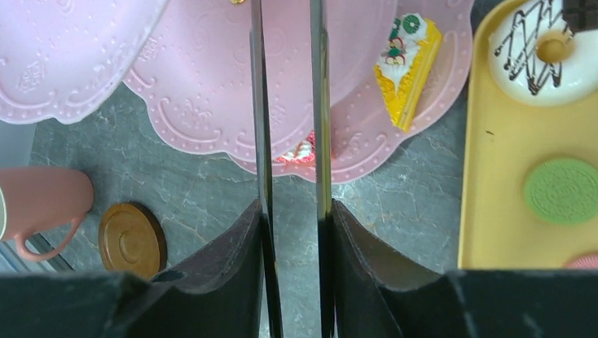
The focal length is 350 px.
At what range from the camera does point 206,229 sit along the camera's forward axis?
375 mm

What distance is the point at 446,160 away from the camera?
0.26 metres

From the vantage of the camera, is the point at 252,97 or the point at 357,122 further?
the point at 357,122

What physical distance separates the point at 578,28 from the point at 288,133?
0.567ft

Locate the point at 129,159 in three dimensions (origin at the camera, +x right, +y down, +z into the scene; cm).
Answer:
(-20.4, -1.2, 42.2)

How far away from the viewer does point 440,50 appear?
0.810ft

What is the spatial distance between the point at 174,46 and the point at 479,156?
8.86 inches

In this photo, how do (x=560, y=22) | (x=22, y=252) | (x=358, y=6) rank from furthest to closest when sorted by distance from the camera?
1. (x=22, y=252)
2. (x=560, y=22)
3. (x=358, y=6)

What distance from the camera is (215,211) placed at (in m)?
0.37

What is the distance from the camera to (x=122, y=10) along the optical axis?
11.2cm

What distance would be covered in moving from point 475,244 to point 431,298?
24.7 centimetres

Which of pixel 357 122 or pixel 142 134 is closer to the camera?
pixel 357 122

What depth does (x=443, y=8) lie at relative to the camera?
243 millimetres

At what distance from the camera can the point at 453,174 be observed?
0.854 feet

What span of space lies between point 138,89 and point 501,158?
254 millimetres

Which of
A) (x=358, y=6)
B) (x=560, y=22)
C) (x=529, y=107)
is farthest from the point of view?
(x=529, y=107)

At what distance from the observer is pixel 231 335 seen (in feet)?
0.23

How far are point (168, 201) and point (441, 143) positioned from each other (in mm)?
294

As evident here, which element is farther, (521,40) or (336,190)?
(336,190)

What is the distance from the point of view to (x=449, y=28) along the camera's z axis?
0.24 metres

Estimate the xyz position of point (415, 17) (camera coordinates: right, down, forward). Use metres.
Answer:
(0.075, -0.097, 0.223)

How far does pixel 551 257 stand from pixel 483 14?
173 millimetres

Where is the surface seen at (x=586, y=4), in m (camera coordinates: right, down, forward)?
(0.158, -0.090, 0.189)
